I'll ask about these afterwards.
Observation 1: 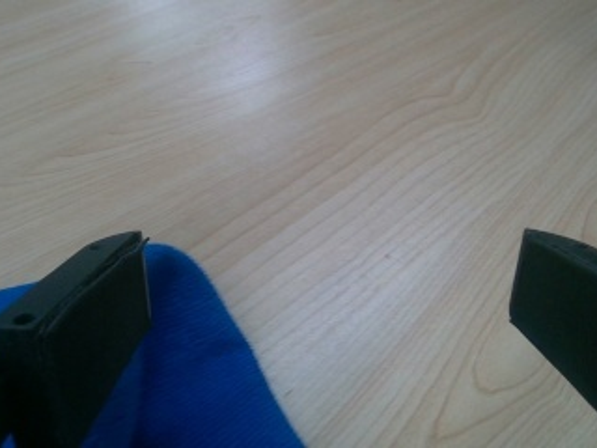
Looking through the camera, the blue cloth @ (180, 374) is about 6.2 in away.
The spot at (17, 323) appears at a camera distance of 2.3 in.
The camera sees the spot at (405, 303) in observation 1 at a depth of 7.4 in.
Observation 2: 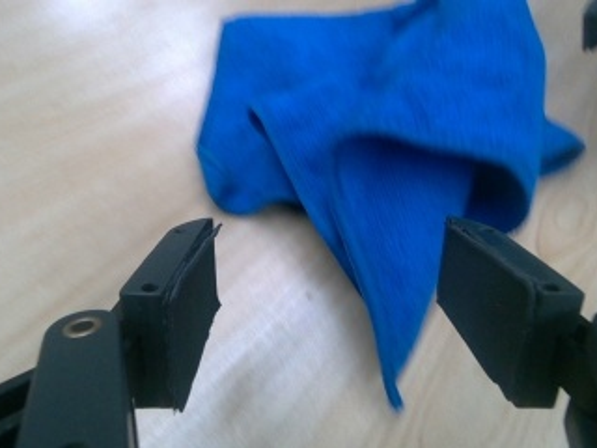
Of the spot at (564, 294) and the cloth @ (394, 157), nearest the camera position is the spot at (564, 294).
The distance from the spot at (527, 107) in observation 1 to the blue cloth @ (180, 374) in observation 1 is 10.4 in.
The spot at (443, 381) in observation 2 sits 5.6 in from the camera.
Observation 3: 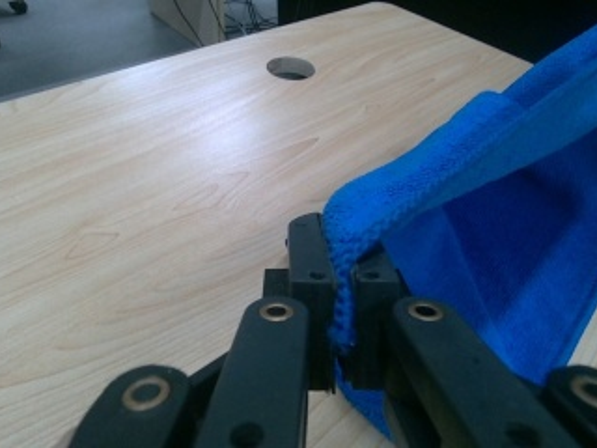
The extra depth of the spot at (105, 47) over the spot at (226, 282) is 53.5 in.
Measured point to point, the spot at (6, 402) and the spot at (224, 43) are 15.0 in apart.
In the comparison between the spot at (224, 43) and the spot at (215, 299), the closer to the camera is the spot at (215, 299).
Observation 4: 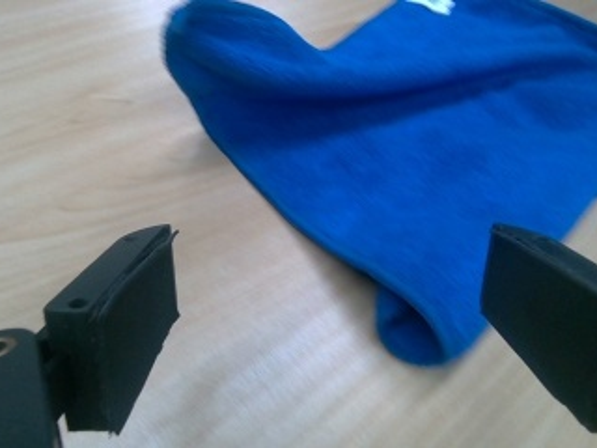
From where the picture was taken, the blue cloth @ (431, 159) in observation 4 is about 8.2 in away.
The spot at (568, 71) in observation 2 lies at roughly 9.6 in from the camera.
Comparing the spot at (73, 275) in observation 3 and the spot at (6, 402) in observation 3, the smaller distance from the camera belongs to the spot at (6, 402) in observation 3.
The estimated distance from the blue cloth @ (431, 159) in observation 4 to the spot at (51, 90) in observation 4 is 8.1 in.
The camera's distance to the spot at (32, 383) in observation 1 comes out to 2.3 in.
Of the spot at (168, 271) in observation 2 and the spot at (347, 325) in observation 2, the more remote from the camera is the spot at (347, 325) in observation 2.
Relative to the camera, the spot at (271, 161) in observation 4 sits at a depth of 7.8 in.
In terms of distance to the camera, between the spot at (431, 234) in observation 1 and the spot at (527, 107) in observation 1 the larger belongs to the spot at (527, 107) in observation 1.
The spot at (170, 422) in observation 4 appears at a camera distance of 5.1 in.
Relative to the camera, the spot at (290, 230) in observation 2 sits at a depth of 6.8 in.
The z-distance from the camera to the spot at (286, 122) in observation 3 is 13.5 in.
